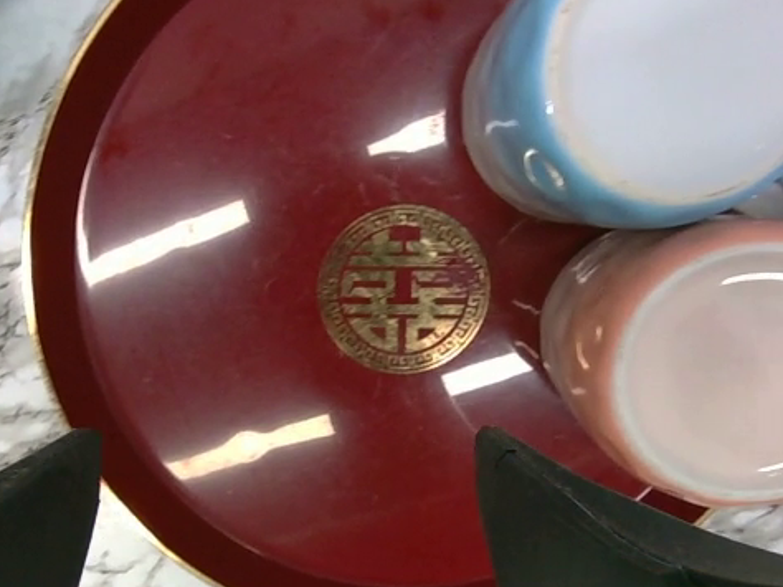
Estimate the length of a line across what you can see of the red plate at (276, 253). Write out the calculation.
Actual span ≈ 21.5 cm
Edges: (52, 377), (555, 225)
Apparent span = sqrt((555 - 52)^2 + (377 - 225)^2) = 525 px
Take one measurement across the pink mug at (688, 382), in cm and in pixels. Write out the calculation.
Actual span ≈ 7.5 cm
Edges: (688, 229), (688, 498)
Apparent span = 498 - 229 = 269 px
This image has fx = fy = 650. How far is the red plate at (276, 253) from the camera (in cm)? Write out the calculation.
Depth = focal length * actual span / apparent span = 650 * 21.5 / 525 = 26.6 cm
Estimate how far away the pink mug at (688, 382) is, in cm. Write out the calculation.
Depth = focal length * actual span / apparent span = 650 * 7.5 / 269 = 18.1 cm
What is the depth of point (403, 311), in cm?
27.1
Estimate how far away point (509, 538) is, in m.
0.122
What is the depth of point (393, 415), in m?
0.283
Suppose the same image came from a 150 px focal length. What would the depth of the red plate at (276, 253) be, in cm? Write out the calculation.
Depth = focal length * actual span / apparent span = 150 * 21.5 / 525 = 6.1 cm
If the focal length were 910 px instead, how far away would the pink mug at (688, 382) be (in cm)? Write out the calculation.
Depth = focal length * actual span / apparent span = 910 * 7.5 / 269 = 25.4 cm
